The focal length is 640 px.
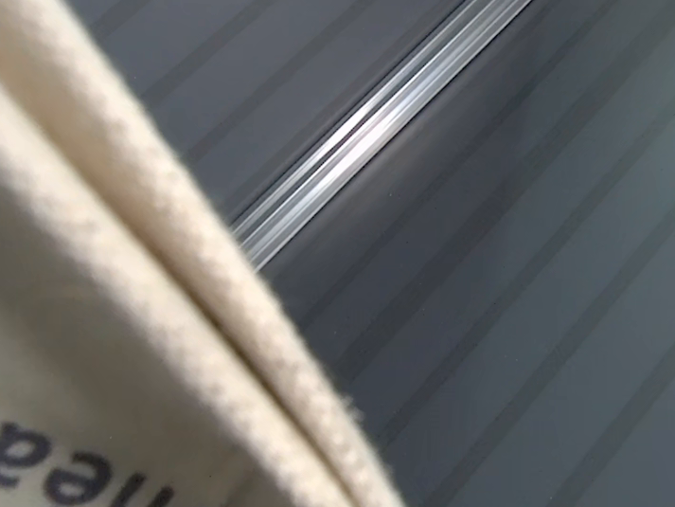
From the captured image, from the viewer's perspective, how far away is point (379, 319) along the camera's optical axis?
49.2 cm

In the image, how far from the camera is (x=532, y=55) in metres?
0.568

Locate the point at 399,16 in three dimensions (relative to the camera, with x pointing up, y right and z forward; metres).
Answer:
(0.202, 0.060, 0.571)

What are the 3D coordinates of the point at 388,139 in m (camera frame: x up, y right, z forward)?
(0.100, 0.052, 0.593)

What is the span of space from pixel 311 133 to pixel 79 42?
20.74 inches

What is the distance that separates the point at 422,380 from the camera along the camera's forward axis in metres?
0.444

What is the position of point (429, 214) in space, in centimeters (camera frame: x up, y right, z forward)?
(3.1, 8.0, 52.5)

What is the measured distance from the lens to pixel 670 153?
0.440 metres

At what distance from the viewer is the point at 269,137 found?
1.848 feet

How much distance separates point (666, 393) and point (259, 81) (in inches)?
14.83

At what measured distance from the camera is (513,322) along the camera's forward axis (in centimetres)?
43.3

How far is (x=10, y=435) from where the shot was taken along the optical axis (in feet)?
0.317

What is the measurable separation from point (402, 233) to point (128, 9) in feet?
0.817

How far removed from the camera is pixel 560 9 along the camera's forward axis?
22.99 inches

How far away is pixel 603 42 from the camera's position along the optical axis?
1.750 feet
